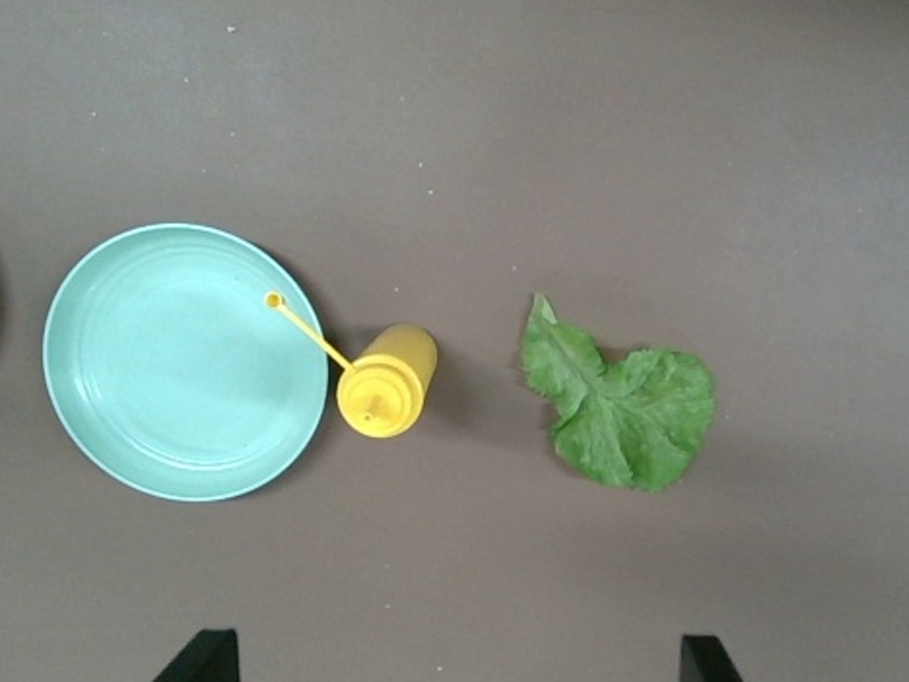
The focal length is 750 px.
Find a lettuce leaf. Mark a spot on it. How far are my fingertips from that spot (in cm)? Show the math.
Where the fingertips would meet: pixel (466, 652), depth ≈ 16.4 cm
Lettuce leaf: pixel (634, 414), depth ≈ 55.7 cm
Forward = object depth − fingertip depth = 55.7 − 16.4 = 39.3 cm
Right of the fingertips ≈ 9.8 cm
Down from the fingertips ≈ -3.3 cm
Distance = √(forward² + right² + down²) = √(39.3² + 9.8² + (-3.3)²) = 40.6 cm
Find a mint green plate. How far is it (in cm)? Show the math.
Location: (185, 385)
Edges: (185, 224), (185, 500)
Size in the image = 500 − 224 = 276 px
Actual size ≈ 19.9 cm
Depth = focal length × actual size ÷ size in the image = 750 × 19.9 ÷ 276 = 54.1 cm
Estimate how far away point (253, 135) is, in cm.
52.4
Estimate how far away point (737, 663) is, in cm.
61.1
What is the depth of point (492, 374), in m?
0.562
